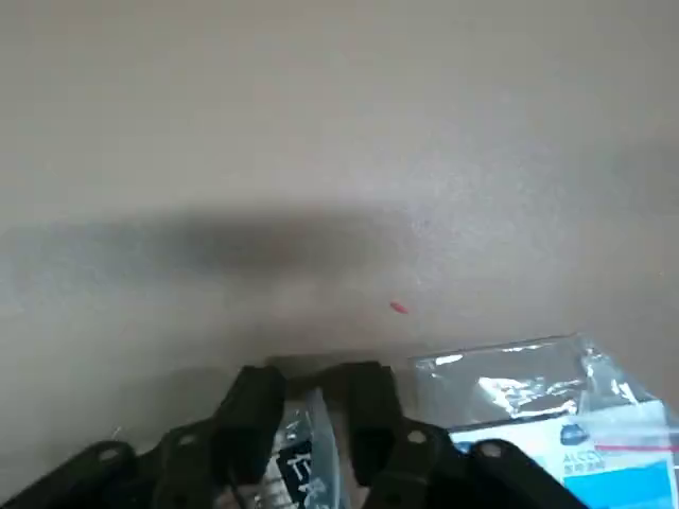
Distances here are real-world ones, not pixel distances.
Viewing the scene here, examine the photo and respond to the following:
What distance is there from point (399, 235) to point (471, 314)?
0.045 meters

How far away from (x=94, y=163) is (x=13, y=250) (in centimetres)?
5.1

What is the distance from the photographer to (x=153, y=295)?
0.172 metres

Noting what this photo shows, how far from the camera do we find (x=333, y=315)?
172 mm

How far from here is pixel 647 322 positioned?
0.173 metres

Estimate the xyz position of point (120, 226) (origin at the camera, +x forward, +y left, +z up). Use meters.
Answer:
(0.170, 0.093, 0.014)

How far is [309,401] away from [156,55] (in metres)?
0.157

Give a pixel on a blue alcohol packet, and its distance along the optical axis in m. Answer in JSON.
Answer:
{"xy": [573, 425], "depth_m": 0.174}

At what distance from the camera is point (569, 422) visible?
174mm

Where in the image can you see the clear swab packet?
(302, 457)

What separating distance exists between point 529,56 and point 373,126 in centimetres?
7.1

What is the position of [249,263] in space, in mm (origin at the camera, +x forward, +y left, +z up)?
(171, 39, -2)

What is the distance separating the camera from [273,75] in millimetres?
168

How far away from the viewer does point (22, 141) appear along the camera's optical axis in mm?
169

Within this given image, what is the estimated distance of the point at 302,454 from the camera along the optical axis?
0.174 meters

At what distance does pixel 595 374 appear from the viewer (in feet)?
0.569
